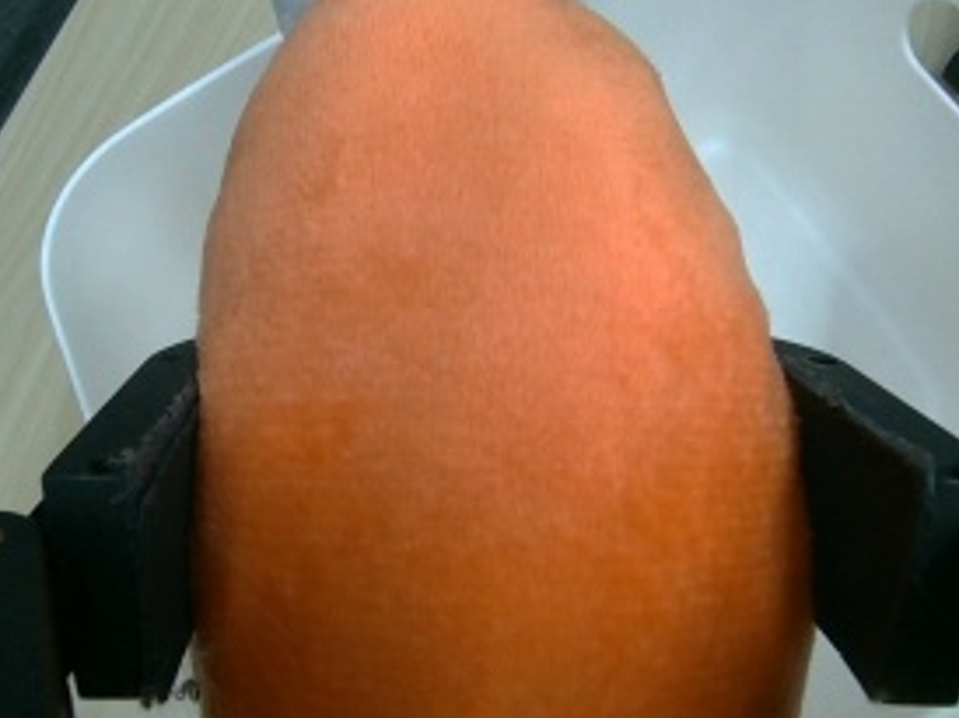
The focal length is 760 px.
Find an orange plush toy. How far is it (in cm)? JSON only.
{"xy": [491, 390], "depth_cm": 6.8}
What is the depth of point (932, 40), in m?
0.32
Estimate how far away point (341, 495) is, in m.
0.07
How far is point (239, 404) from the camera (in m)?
0.07
